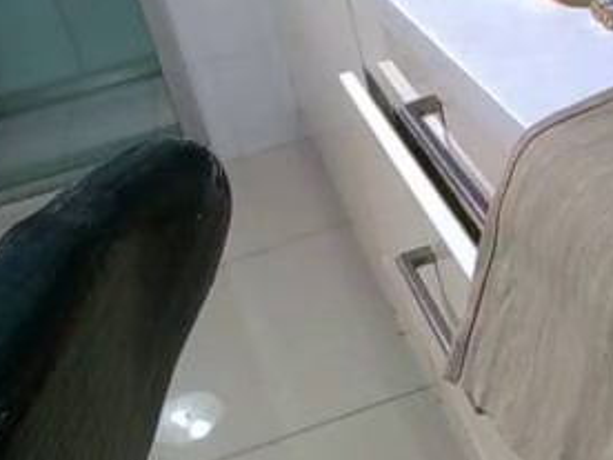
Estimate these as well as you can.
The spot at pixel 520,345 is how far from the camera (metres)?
0.432 metres from the camera.
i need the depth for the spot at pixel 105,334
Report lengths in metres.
Estimated at 0.076 metres.
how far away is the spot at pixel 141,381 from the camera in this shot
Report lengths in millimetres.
Somewhere near 85 millimetres.
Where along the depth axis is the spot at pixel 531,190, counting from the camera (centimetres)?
It's about 41.8 centimetres away.
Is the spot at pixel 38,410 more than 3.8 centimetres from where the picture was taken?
yes
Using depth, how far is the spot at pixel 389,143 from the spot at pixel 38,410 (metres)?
I'd say 0.783 metres.
